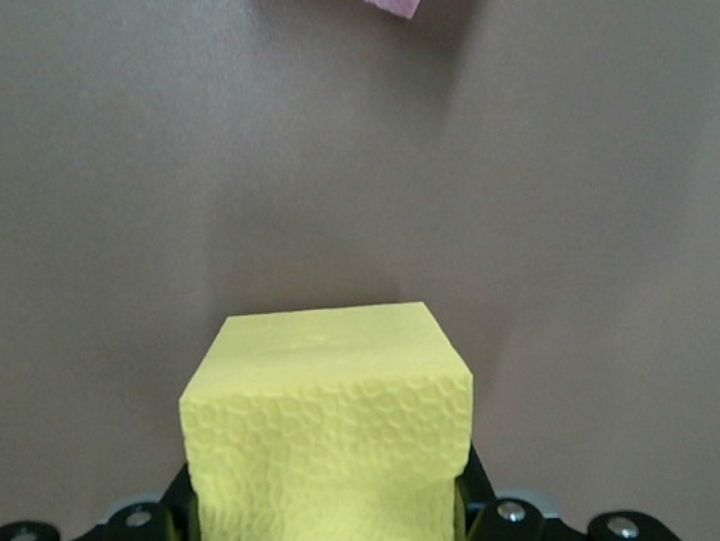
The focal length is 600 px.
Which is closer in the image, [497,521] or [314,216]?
[497,521]

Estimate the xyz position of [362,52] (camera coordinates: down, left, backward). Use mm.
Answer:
(-67, -1, -180)

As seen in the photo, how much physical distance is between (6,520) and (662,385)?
22.0cm

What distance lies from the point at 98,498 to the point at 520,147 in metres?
0.175

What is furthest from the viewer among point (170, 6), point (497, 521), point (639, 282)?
point (639, 282)

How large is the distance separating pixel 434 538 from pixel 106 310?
121 mm

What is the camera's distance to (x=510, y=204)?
0.621 feet

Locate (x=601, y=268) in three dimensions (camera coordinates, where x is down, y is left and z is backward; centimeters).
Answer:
(-0.1, -8.0, -19.4)

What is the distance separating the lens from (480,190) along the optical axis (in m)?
0.188

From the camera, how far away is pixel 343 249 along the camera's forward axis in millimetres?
189

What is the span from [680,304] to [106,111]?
0.643 ft

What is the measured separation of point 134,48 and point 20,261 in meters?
0.074

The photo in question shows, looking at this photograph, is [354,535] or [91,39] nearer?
[354,535]

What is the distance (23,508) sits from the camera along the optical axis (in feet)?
0.636

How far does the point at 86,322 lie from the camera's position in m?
0.188

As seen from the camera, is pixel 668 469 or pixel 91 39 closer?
pixel 91 39

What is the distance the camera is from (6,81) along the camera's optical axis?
0.176 meters

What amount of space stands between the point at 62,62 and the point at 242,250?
78 mm

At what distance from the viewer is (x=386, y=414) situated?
12.0cm

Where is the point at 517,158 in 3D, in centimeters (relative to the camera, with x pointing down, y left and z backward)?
(-3.6, -5.0, -18.7)

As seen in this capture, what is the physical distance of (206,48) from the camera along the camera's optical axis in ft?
0.581

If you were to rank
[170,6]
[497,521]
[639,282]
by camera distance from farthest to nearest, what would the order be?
[639,282] → [170,6] → [497,521]

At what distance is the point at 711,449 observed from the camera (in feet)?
0.679
